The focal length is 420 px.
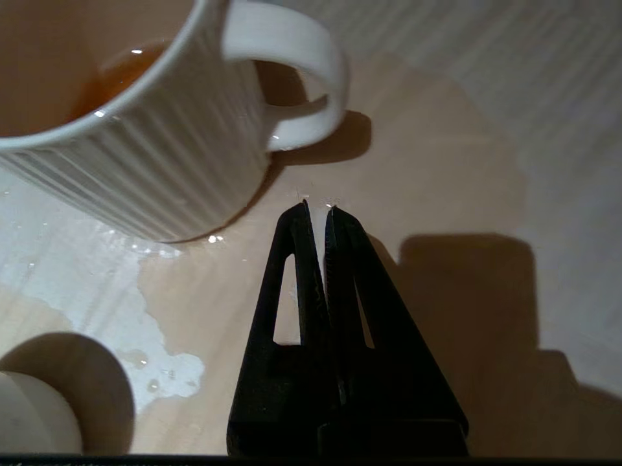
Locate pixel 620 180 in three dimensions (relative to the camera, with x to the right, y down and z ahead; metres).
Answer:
(0.124, -0.021, 0.172)

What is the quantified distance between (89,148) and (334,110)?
0.266 ft

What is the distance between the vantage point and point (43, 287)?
7.09 inches

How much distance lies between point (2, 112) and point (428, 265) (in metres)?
0.170

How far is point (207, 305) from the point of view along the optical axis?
0.173 meters

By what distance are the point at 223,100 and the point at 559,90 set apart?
0.149 metres

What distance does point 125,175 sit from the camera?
12.2cm

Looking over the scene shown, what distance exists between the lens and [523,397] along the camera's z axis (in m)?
0.154

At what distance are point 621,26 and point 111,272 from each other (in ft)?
0.827

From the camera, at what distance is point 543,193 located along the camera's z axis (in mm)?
174

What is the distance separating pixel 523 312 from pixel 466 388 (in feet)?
0.120

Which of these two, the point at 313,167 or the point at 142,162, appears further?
the point at 313,167

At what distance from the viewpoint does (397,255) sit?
0.567 feet

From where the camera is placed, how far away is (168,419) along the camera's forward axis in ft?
0.527

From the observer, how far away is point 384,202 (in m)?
0.179

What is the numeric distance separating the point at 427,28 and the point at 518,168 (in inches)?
3.18

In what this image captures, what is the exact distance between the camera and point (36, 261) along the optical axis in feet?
0.601

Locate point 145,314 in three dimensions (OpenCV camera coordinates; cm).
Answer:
(-7.1, 3.5, 17.4)

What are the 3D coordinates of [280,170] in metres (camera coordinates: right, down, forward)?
(-0.014, -0.028, 0.187)

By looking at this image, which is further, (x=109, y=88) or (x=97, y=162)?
(x=109, y=88)
